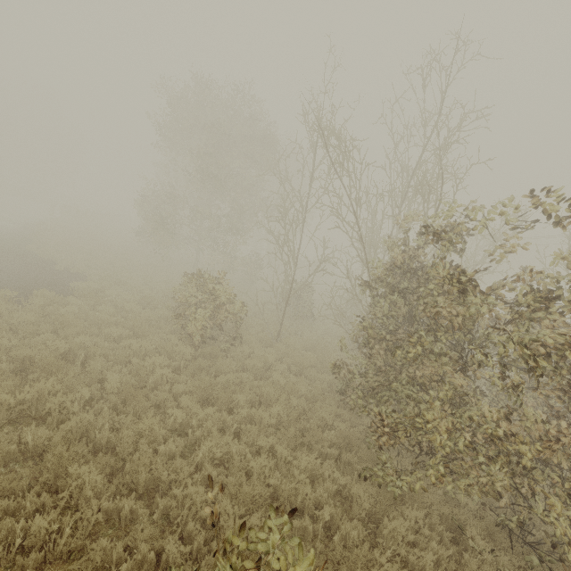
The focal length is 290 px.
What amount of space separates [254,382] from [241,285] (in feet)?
47.6

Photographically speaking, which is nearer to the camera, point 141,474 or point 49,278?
point 141,474

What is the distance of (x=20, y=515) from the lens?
12.8 ft

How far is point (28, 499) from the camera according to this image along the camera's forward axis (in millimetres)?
4027

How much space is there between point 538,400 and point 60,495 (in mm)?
10916

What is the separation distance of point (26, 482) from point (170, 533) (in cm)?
235

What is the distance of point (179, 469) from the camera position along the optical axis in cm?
533

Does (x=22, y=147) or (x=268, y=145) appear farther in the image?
(x=22, y=147)

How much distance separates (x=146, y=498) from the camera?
4.89 metres

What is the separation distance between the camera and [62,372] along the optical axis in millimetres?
7332

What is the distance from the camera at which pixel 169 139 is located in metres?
21.6

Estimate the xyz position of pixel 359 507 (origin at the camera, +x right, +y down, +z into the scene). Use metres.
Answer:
(1.56, 4.63, 5.96)

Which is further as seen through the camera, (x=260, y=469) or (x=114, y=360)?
(x=114, y=360)

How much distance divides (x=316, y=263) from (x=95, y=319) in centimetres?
3167

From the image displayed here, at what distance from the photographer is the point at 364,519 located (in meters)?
5.70

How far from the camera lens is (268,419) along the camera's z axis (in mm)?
7012

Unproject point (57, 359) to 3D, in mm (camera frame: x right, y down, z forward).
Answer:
(-5764, 1861, 7219)

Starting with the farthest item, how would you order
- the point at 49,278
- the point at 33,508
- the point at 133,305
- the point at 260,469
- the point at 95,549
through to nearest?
the point at 49,278 → the point at 133,305 → the point at 260,469 → the point at 33,508 → the point at 95,549

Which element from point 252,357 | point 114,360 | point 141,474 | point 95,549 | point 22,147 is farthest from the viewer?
point 22,147

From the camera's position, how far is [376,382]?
689 centimetres
